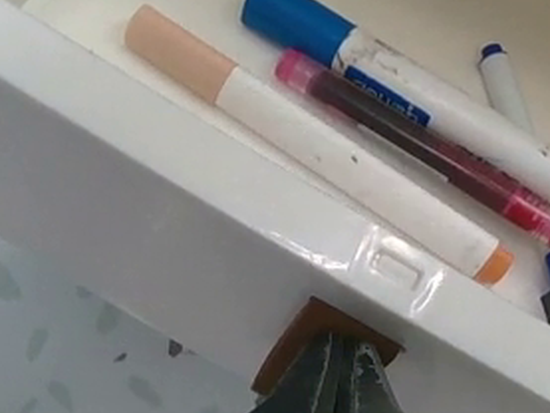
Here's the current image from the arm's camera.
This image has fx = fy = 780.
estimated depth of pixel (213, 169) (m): 0.137
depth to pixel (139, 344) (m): 0.350
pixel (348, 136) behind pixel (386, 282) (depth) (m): 0.090
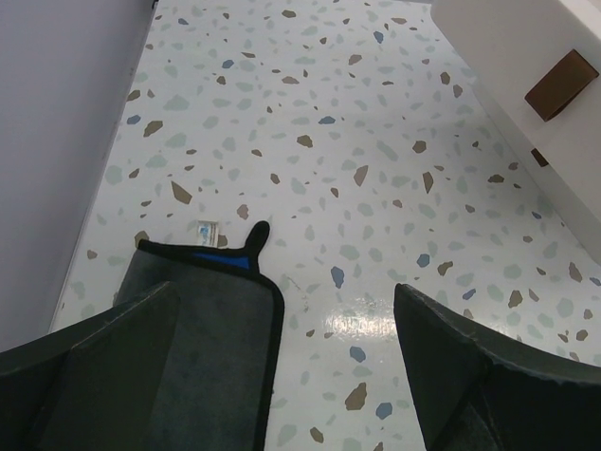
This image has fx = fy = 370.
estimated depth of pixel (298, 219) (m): 0.382
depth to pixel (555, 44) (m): 0.207
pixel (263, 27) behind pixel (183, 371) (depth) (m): 0.165
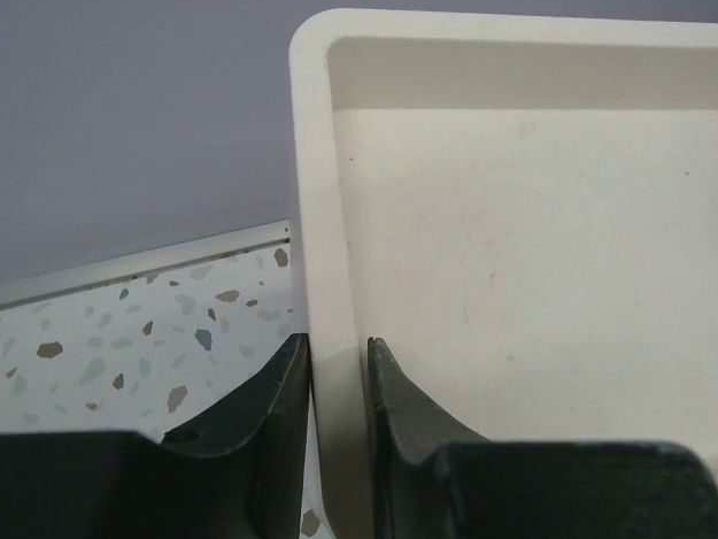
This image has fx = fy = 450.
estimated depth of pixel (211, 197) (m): 0.417
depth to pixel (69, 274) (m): 0.402
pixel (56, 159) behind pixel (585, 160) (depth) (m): 0.147
